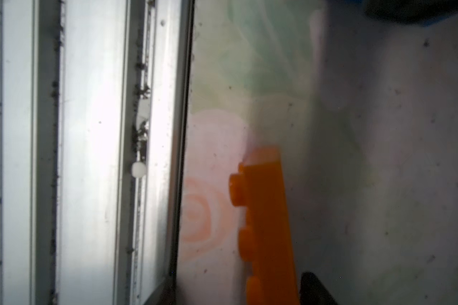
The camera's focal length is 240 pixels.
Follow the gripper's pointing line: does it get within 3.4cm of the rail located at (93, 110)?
no
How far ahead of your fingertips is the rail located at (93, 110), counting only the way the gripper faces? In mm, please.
22mm
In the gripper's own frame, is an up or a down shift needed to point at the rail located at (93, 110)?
up
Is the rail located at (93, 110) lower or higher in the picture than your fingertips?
higher
